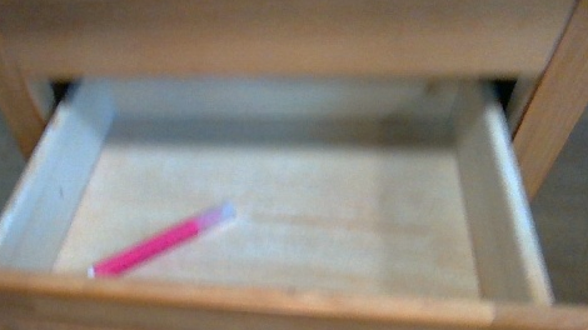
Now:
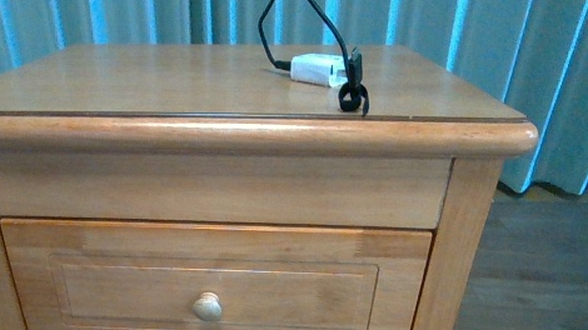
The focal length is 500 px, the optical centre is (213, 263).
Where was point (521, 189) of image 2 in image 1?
out of view
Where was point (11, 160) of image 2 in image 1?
[24, 16]
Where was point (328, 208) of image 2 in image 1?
[404, 56]
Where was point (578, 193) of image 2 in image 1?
out of view
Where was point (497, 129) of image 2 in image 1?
out of view
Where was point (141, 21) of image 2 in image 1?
out of view
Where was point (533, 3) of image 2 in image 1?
out of view
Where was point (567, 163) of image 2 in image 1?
out of view
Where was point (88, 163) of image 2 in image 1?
[111, 14]
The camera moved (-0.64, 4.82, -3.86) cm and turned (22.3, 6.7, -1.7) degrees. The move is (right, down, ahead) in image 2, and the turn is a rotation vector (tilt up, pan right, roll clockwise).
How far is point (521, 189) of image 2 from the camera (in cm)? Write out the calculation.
Same point in image 1: out of view, so can't triangulate
Depth by eye: about 146.0 cm
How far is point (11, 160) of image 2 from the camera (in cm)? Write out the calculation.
Same point in image 1: (24, 16)
Lens distortion: small
Corrected for the turn = (24, 16) rotated by (-22.3, -6.7, 1.7) degrees = (-18, 216)
Parallax in y = 216 - 160 = 56 px
Pixels from centre = 216 - 263 = -47 px
Depth = (focal length * move down - pixels from centre * move ahead) / parallax = (500 * 4.82 - (-47) * (-3.86)) / 56 = (2410 - 181.42) / 56 = 2228.58 / 56 = 39.8 cm
